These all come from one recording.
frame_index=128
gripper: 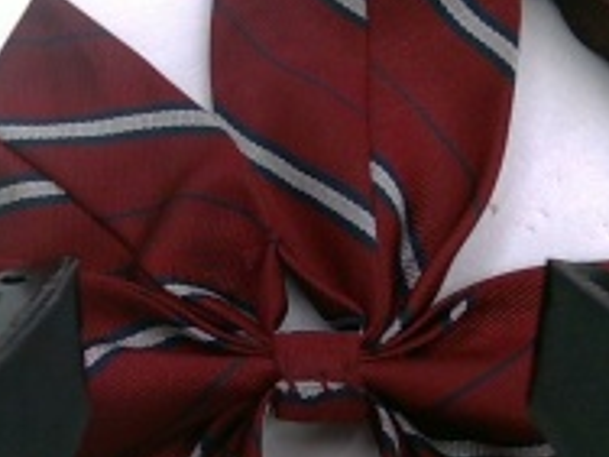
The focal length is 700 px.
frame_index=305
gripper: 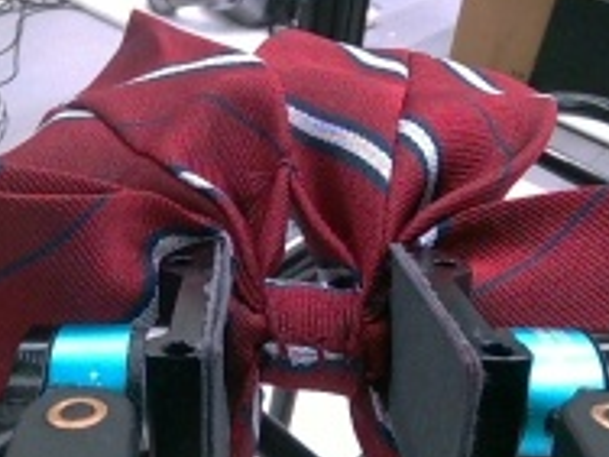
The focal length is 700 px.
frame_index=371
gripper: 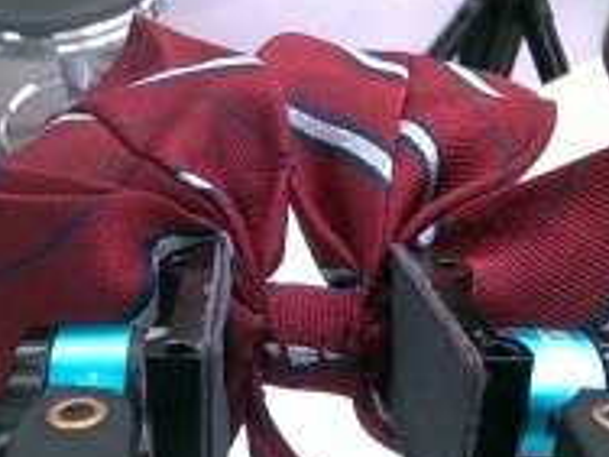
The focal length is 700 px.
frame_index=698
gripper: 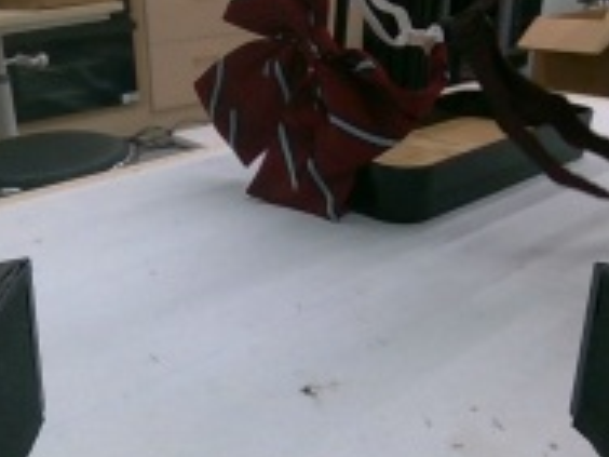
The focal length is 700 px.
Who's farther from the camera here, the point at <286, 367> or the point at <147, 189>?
The point at <147, 189>

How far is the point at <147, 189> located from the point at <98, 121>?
About 2539 mm

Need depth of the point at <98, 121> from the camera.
About 2798 mm

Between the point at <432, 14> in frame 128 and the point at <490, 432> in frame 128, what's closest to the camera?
The point at <490, 432> in frame 128

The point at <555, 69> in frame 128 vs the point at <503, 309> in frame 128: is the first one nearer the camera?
Nope

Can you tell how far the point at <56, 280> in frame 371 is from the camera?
About 92 mm

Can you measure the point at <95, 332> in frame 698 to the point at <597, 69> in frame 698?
About 2205 mm

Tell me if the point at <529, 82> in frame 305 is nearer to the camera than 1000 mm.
Nope

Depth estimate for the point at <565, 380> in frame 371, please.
About 76 mm

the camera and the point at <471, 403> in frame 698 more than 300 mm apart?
Nope

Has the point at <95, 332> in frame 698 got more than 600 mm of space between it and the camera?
Nope

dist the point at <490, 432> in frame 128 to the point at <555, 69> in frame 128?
About 75 mm

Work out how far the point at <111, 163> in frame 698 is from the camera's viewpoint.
About 1217 mm

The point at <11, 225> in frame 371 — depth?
About 91 mm

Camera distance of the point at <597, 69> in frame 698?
About 2187 mm

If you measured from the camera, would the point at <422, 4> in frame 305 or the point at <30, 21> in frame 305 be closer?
The point at <30, 21> in frame 305

